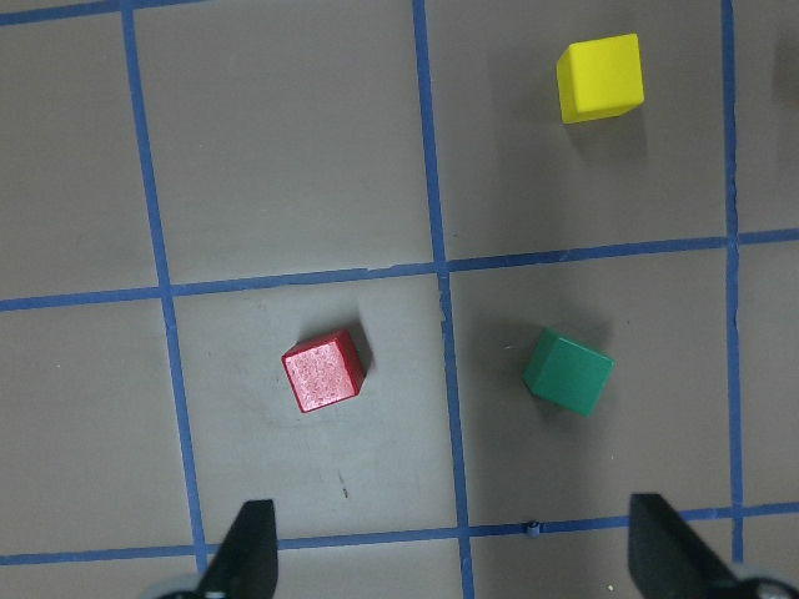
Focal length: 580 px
Operator: width of the red block?
Robot: 6.0 cm
Operator: What's the depth to the red block?
Robot: Close to 45.5 cm.
